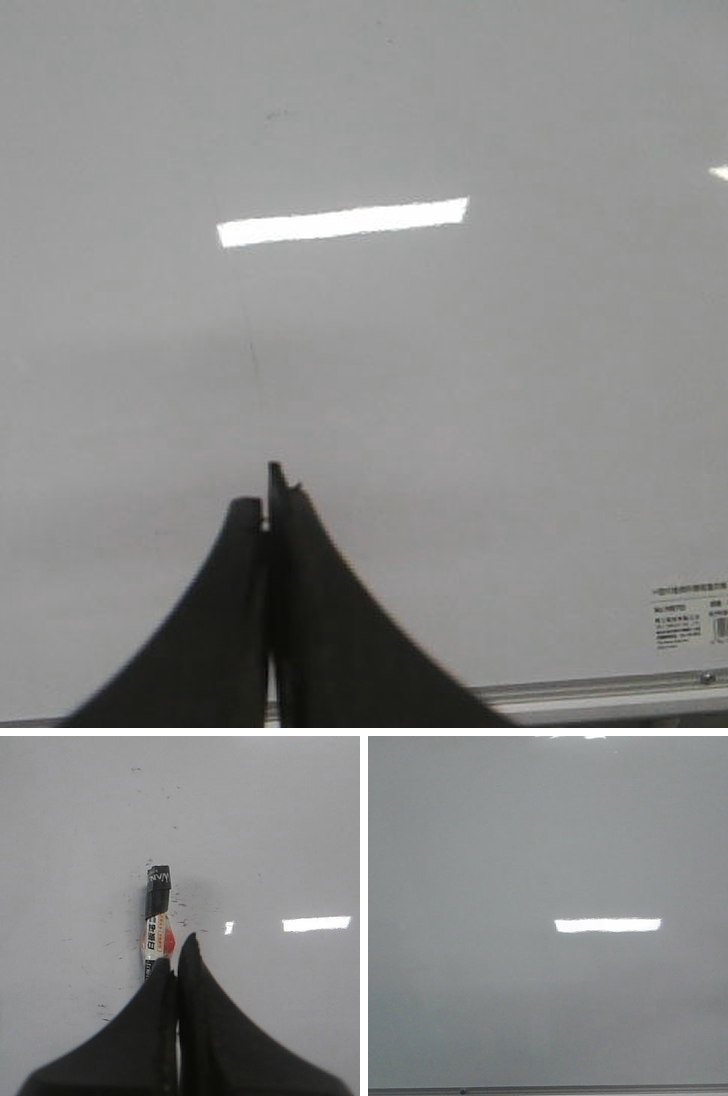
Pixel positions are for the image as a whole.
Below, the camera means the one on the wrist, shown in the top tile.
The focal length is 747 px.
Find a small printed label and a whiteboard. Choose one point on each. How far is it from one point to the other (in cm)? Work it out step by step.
Small printed label: pixel (705, 616), depth ≈ 31.0 cm
Whiteboard: pixel (8, 456), depth ≈ 32.0 cm
Offset across the image ≈ 29.8 cm
Depth offset = 32.0 − 31.0 = 1.0 cm
Straight-line distance = √(offset across the image² + depth offset²) = √(29.8² + 1.0²) = 29.8 cm
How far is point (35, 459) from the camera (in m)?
0.32
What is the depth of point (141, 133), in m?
0.31
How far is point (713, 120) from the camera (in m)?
0.29
